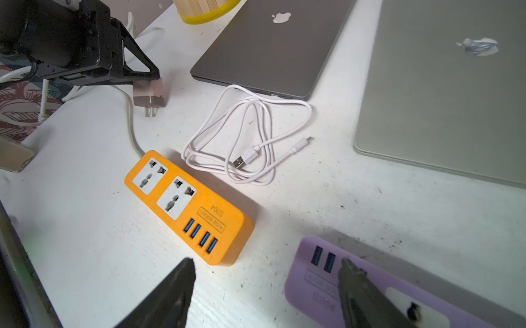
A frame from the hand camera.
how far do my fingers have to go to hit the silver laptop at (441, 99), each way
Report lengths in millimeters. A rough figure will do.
right by 186 / up by 58 / forward by 139
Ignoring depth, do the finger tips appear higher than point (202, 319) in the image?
yes
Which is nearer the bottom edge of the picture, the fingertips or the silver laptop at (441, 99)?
the fingertips
